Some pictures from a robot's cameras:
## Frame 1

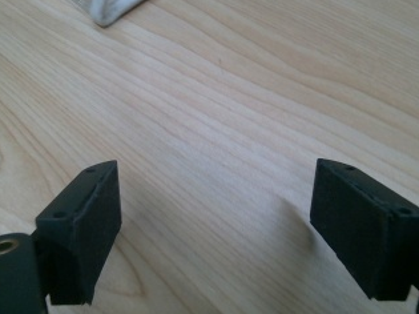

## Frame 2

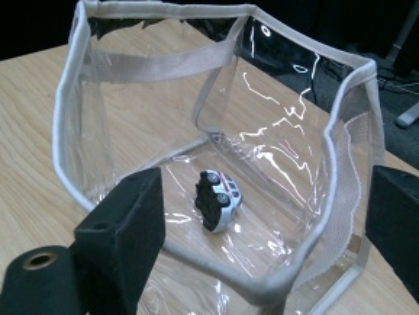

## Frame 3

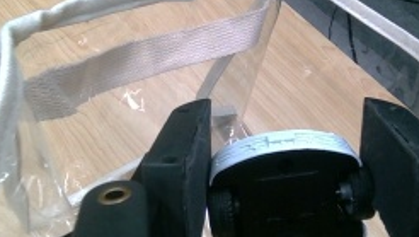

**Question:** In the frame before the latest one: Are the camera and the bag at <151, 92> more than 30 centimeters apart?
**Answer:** Yes.

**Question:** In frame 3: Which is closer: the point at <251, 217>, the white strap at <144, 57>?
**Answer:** From the camera's viewpoint, the closer of the point at <251, 217> and the white strap at <144, 57> is the point at <251, 217>.

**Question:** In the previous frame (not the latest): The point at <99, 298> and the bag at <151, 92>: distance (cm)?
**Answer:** The Euclidean distance from the point at <99, 298> to the bag at <151, 92> measures 43.5 centimeters.

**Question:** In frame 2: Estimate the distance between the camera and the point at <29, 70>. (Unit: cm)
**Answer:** The distance from the camera to the point at <29, 70> is 50.3 centimeters.

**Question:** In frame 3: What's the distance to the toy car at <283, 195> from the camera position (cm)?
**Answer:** Looking through the camera, the toy car at <283, 195> is about 8.9 centimeters away.

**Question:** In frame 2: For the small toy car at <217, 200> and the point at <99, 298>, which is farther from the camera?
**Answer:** From the camera's viewpoint, the farther of the small toy car at <217, 200> and the point at <99, 298> is the small toy car at <217, 200>.

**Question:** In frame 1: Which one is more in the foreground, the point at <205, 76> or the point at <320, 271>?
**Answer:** Comparing how far the point at <205, 76> and the point at <320, 271> are from the camera, the nearer is the point at <320, 271>.

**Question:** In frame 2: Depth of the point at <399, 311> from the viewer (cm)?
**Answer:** Judging by eye, the point at <399, 311> is 28.2 centimeters from the camera.

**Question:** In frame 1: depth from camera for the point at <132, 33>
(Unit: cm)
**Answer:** The point at <132, 33> is at a depth of 15.0 centimeters.

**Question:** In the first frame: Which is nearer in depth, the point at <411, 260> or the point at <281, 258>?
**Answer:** For the point at <411, 260> versus the point at <281, 258>, closer to the camera is the point at <411, 260>.

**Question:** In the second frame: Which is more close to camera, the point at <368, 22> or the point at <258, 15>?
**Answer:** Of the point at <258, 15> and the point at <368, 22>, the one nearer the lens is the point at <258, 15>.

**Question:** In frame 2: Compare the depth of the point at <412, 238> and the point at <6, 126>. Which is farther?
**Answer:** Looking at the point at <412, 238> and the point at <6, 126>, the one further back is the point at <6, 126>.

